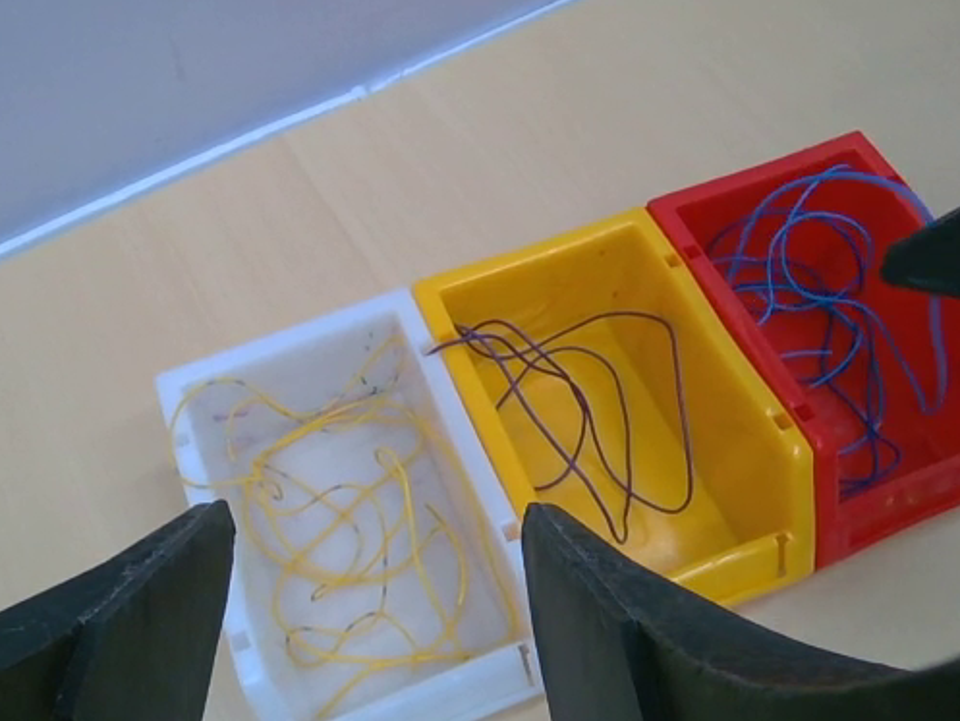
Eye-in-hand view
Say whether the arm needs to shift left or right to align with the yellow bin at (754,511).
Should be right.
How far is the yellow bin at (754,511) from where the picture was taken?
Looks like 338 millimetres.
